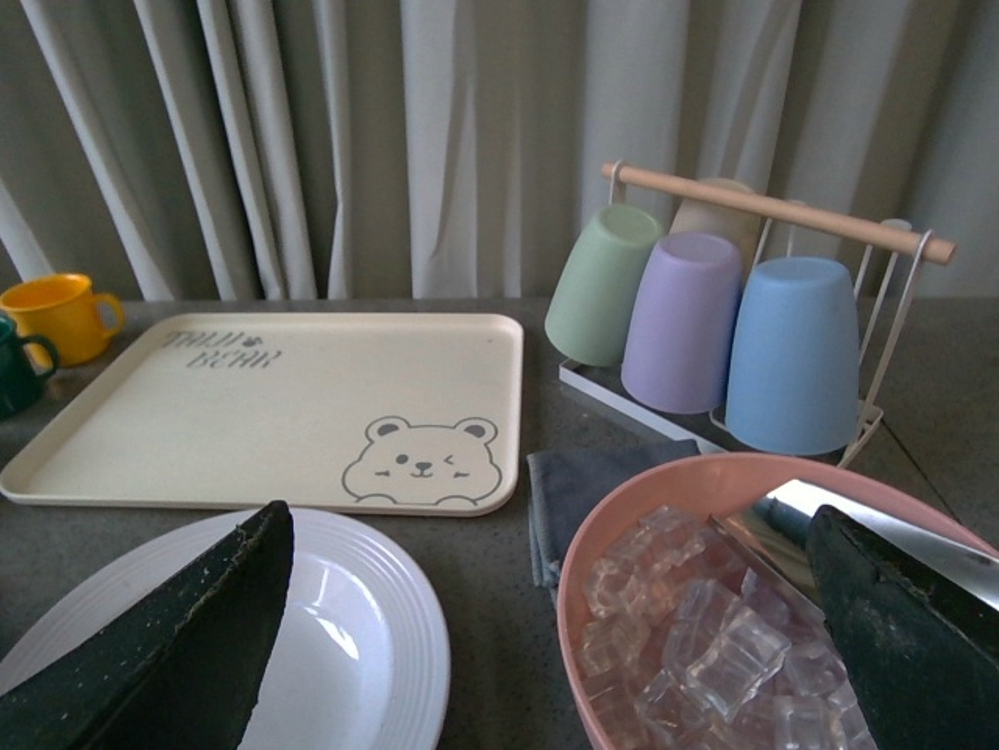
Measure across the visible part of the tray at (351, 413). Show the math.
Real span: about 38.3 cm
Edges: (63, 411), (519, 415)
Span in the image = sqrt((519 - 63)^2 + (415 - 411)^2) = 456 px
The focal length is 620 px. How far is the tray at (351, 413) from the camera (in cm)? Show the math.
Distance from the camera = focal length * real span / span in the image = 620 * 38.3 / 456 = 52.1 cm
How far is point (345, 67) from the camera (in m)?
0.555
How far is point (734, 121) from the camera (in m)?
0.556
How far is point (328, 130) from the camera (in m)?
0.604
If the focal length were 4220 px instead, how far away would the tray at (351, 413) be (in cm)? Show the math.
Distance from the camera = focal length * real span / span in the image = 4220 * 38.3 / 456 = 354.4 cm
